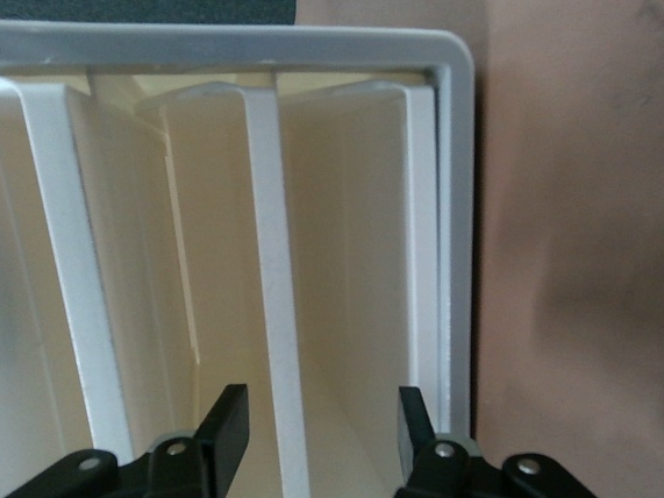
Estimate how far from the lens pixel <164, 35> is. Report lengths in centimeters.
14.9 cm
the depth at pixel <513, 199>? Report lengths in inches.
7.0 in
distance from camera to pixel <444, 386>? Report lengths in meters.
0.214 m
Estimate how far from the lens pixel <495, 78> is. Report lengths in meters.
0.181 m
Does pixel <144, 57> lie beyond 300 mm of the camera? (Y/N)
N
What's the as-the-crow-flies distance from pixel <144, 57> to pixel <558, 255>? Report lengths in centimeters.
15.5 cm
